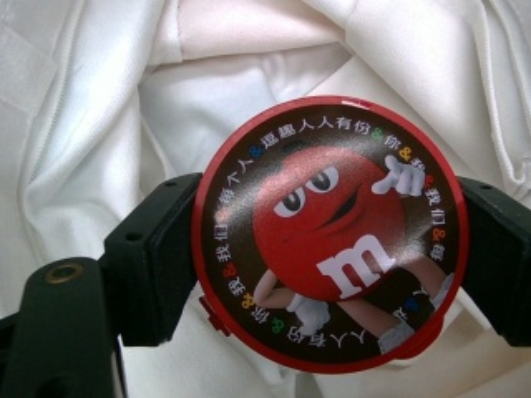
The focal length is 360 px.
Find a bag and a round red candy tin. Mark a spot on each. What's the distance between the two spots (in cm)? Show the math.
Bag: pixel (110, 87), depth ~ 16.0 cm
Round red candy tin: pixel (331, 229), depth ~ 8.1 cm
Offset in the image plane ~ 10.8 cm
Depth offset = 16.0 - 8.1 = 7.9 cm
Total distance = sqrt(offset in the image plane**2 + depth offset**2) = sqrt(10.8**2 + 7.9**2) = 13.4 cm
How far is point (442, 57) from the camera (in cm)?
17.6
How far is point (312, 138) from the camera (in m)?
0.083
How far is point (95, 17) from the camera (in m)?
0.160
